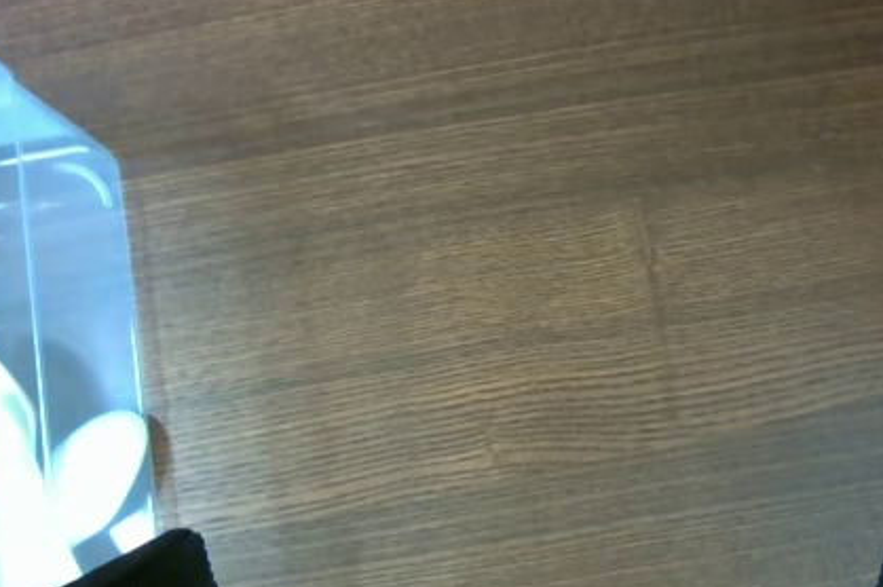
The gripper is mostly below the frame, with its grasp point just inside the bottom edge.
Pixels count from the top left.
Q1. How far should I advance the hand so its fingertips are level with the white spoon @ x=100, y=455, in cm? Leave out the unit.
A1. 14

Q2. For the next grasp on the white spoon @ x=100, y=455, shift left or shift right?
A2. left

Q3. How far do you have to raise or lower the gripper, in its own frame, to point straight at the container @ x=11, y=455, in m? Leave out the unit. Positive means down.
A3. 0.07

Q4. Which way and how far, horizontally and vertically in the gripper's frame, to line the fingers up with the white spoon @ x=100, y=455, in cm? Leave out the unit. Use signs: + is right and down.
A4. -17, 8

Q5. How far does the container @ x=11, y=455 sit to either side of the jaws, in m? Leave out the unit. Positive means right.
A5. -0.19

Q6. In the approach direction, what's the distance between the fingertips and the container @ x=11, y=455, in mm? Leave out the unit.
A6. 127

